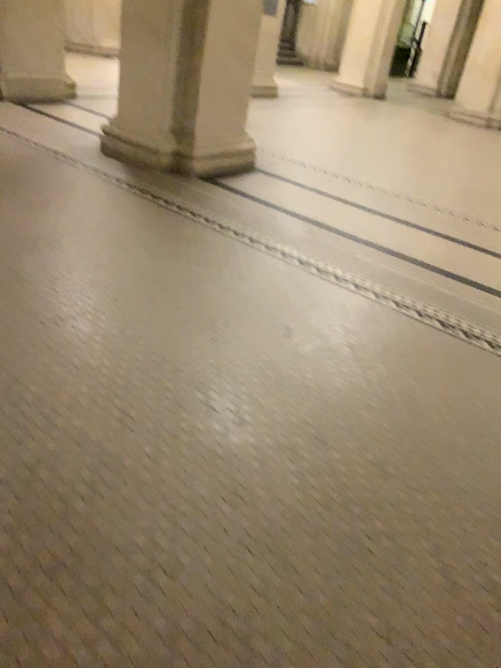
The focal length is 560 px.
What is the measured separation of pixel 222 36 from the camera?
4266 millimetres

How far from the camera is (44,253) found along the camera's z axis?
2740mm

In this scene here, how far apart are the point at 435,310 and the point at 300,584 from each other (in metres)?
1.91

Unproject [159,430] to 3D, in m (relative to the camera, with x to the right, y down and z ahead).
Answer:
(-0.29, 0.33, 1.77)

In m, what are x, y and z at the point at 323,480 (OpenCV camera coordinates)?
(0.23, 0.47, 1.70)

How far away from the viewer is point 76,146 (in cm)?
445

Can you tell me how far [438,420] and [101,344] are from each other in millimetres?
1305

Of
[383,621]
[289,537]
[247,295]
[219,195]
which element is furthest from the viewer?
[219,195]

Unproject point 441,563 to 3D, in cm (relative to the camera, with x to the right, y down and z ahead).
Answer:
(51, 64, 149)

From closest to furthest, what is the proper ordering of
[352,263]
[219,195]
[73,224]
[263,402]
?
[263,402]
[73,224]
[352,263]
[219,195]

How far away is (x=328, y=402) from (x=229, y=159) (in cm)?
319

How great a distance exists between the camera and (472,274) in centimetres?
342

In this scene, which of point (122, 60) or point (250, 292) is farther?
point (122, 60)

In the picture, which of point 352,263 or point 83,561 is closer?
point 83,561

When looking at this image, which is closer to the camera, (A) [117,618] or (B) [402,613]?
(A) [117,618]

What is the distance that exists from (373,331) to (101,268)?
4.38 feet

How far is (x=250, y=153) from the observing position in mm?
4953

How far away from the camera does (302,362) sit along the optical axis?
88.9 inches

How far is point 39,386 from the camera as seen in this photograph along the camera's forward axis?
185cm

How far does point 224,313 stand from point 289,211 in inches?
70.8

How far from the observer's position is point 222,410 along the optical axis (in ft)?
6.24

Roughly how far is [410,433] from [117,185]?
2.79 m

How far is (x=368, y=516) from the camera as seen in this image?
5.26 feet
